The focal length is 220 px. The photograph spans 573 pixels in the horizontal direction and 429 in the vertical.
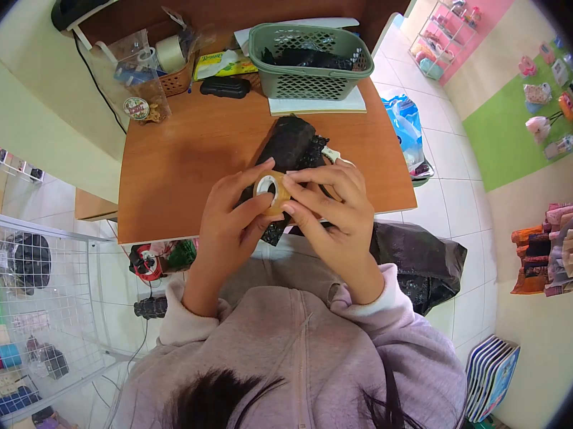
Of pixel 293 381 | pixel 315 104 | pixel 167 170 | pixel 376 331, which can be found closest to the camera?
pixel 293 381

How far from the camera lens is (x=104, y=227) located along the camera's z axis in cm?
96.8

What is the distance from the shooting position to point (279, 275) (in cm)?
51.8

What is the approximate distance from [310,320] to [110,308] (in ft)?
4.151

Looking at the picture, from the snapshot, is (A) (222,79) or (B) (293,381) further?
(A) (222,79)

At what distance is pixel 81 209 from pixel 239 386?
876 mm

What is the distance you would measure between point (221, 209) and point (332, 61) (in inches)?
15.32

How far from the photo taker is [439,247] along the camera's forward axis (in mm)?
912

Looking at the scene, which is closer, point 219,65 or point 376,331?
point 376,331

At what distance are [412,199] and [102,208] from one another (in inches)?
37.61

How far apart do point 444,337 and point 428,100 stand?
6.395 ft

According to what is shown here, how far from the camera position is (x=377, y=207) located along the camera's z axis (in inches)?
14.81

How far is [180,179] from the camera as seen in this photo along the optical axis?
0.370m

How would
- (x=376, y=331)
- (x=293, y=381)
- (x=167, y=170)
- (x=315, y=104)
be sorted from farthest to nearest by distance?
(x=315, y=104), (x=167, y=170), (x=376, y=331), (x=293, y=381)

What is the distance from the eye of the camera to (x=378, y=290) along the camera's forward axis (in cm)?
26.7

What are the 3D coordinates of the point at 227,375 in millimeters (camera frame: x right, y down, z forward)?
(-62, 173, 185)

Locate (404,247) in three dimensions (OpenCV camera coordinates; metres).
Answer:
(0.545, 0.146, 0.906)

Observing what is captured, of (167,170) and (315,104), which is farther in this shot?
(315,104)

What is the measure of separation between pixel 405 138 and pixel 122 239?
652mm

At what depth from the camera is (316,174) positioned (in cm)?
21.2

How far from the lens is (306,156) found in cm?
37.9

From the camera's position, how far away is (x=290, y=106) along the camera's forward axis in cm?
41.3

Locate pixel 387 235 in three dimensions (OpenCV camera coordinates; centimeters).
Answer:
(45.9, 9.1, 92.4)
